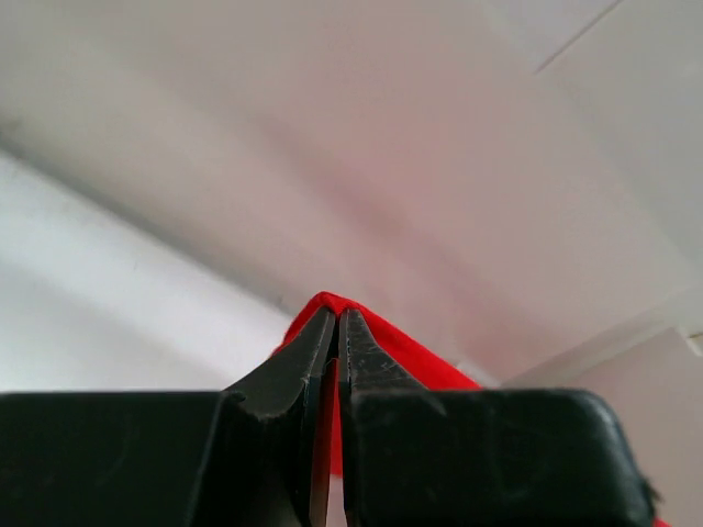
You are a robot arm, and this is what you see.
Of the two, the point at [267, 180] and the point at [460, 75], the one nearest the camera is the point at [460, 75].
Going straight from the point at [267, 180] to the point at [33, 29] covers 32.4 centimeters.
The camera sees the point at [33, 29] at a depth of 50.7 centimeters.
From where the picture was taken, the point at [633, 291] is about 79.1 centimeters away.
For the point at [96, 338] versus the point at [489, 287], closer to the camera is the point at [96, 338].
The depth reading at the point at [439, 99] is 55.4 centimeters.
